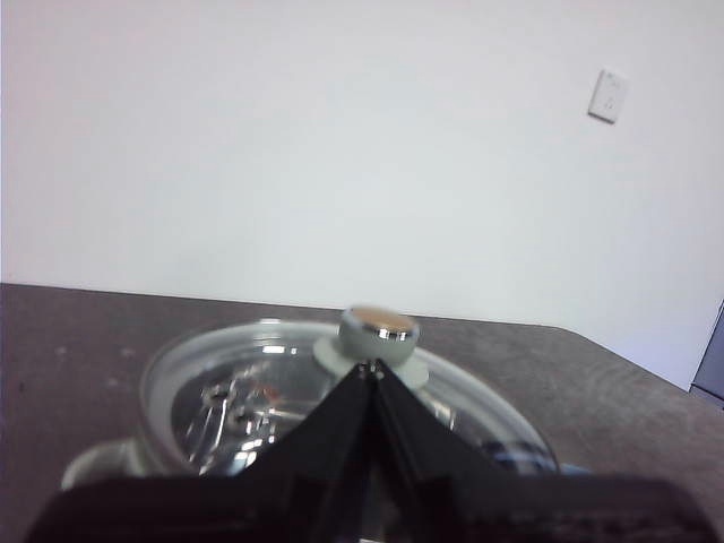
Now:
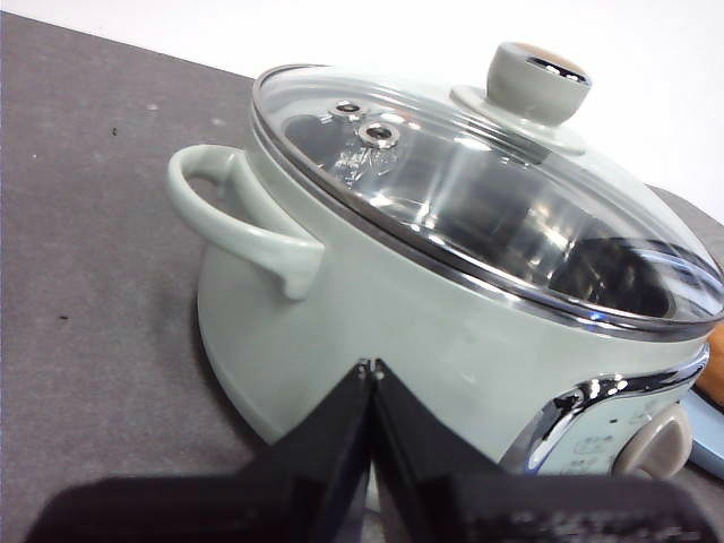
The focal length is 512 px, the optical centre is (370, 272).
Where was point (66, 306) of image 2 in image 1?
out of view
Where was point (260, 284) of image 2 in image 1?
out of view
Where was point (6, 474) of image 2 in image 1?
out of view
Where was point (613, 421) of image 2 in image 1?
out of view
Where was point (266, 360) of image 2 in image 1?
out of view
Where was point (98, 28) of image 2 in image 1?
[9, 274]
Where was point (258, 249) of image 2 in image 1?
out of view
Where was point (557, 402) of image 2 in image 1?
out of view
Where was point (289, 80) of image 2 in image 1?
[176, 360]
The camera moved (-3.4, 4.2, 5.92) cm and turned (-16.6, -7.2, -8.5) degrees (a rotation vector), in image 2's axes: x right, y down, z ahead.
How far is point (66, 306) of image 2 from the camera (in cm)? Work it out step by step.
In image 1: out of view, so can't triangulate
Depth ~ 27.4 cm
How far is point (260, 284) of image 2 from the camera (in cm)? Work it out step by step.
In image 1: out of view, so can't triangulate
Depth ~ 21.1 cm
